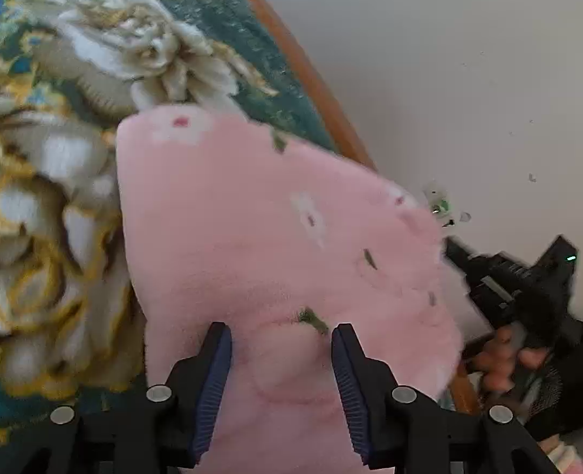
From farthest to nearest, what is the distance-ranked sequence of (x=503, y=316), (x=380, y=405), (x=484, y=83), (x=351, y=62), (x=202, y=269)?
(x=351, y=62) → (x=484, y=83) → (x=503, y=316) → (x=202, y=269) → (x=380, y=405)

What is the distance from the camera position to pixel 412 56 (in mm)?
1483

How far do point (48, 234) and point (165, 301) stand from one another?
0.072 meters

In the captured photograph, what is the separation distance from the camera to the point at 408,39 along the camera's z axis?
148.2 cm

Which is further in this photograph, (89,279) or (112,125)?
(112,125)

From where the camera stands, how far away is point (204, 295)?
0.402ft

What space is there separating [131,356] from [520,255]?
1.620 metres

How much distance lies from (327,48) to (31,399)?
208.4 centimetres

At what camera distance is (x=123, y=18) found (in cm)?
24.7

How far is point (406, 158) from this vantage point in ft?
5.110

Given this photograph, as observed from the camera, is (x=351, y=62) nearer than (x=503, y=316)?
No

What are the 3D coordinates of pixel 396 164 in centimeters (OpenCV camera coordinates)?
(53.5, -36.8, 159.0)

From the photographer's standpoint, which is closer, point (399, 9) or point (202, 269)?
point (202, 269)

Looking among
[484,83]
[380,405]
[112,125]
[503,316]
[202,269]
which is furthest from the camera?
[484,83]

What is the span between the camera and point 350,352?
0.098 metres

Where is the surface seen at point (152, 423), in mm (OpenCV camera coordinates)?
(-32, 43, 62)

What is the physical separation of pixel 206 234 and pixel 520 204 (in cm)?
158.4

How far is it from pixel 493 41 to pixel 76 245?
186.7cm

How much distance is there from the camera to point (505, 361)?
24.7 cm

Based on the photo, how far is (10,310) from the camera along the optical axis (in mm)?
96

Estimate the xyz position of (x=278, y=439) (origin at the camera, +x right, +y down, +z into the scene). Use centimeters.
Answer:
(-0.4, 7.6, 10.7)

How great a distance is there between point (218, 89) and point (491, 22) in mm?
1723

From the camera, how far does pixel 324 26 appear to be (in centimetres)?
175.2
